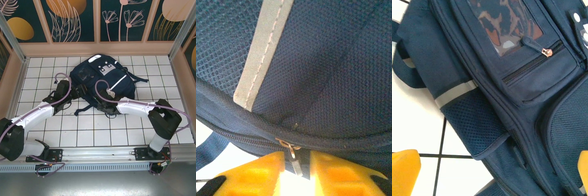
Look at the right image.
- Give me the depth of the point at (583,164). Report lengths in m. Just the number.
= 0.087
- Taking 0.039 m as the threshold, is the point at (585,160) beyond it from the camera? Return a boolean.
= true
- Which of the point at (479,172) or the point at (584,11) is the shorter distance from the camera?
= point at (479,172)
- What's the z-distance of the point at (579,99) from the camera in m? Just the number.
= 0.186
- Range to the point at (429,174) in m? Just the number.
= 0.187
